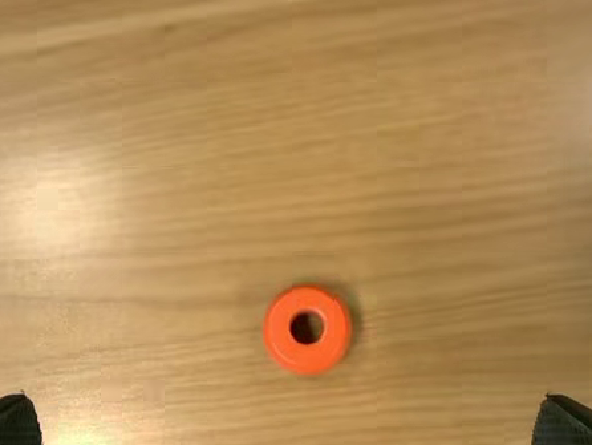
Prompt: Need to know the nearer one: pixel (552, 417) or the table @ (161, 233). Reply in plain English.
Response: Out of pixel (552, 417) and the table @ (161, 233), closest to the camera is pixel (552, 417).

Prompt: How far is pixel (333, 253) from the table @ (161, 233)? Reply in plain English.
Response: The segment joining pixel (333, 253) and the table @ (161, 233) has a length of 9.4 cm.

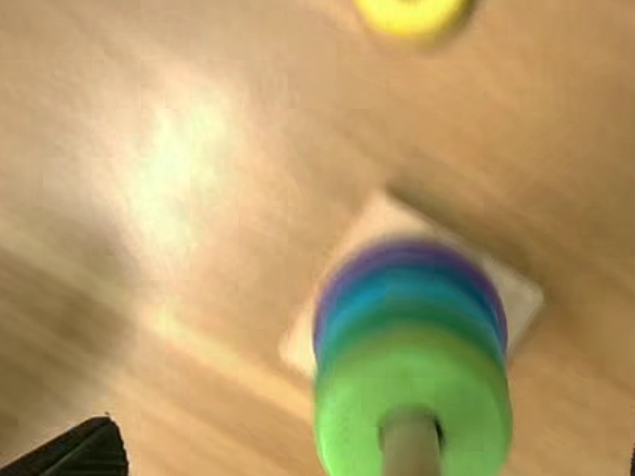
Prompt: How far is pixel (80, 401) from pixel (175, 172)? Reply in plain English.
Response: The segment joining pixel (80, 401) and pixel (175, 172) has a length of 12.4 cm.

